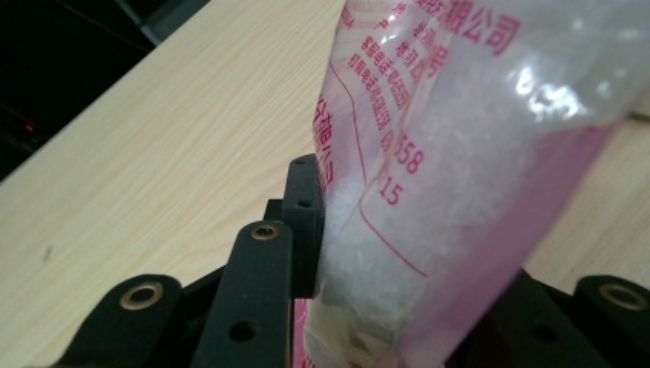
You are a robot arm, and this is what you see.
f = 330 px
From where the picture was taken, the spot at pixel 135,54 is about 135 cm away.
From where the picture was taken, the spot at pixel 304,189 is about 9 cm away.
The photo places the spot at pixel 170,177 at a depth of 26 cm.
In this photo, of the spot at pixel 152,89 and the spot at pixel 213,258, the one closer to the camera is the spot at pixel 213,258.
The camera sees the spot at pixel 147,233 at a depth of 23 cm.
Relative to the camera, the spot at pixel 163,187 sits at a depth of 25 cm.
